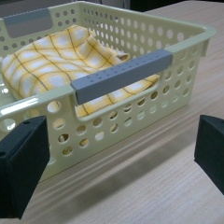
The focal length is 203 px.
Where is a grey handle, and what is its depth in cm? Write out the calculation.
Position in the image: (120, 74)
Edge pixels: (119, 65), (127, 85)
Apparent span = √((127 - 119)² + (85 - 65)²) = 22 px
Real span ≈ 1.5 cm
Depth = focal length × real span / apparent span = 203 × 1.5 / 22 = 13.8 cm
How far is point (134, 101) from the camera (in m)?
0.170
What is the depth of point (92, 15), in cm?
35.1
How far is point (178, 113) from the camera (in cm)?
22.1
